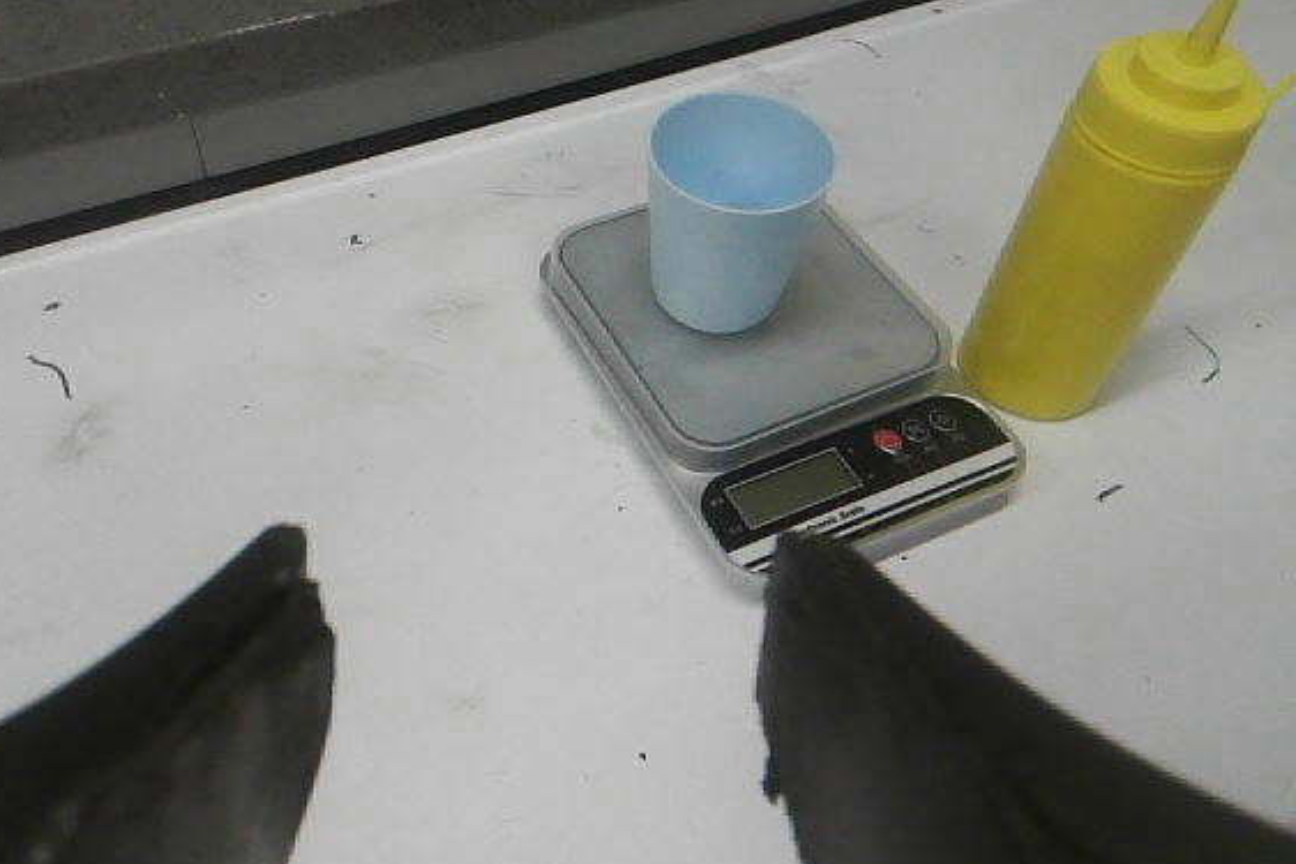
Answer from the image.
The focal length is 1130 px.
is the cup at (739, 160) thinner than 10 cm across
(a) No
(b) Yes
(b) Yes
Of the two, the bottle at (1165, 114) and the cup at (739, 160), which is closest to the camera?
(a) the bottle
(b) the cup
(a) the bottle
Looking at this picture, how long is the cup at (739, 160)?
(a) 9.9 cm
(b) 21.0 cm
(a) 9.9 cm
